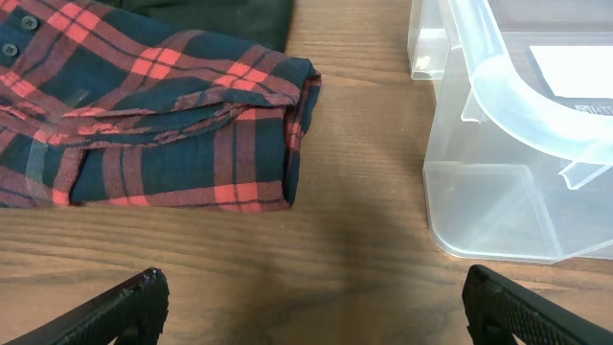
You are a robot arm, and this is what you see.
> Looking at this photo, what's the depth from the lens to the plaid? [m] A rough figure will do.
Around 0.22 meters.
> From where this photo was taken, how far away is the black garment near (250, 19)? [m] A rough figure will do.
Around 0.29 meters.
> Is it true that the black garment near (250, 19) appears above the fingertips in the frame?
Yes.
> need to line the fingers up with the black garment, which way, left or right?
Left.
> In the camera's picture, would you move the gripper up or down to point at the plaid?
Up.
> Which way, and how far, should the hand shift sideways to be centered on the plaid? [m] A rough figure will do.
Left 0.11 meters.
